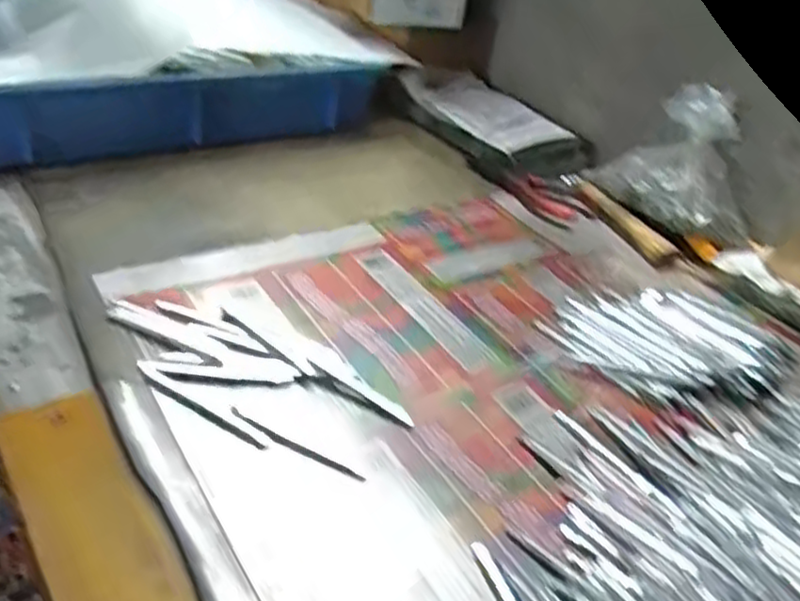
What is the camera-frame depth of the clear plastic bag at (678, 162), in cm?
66.9
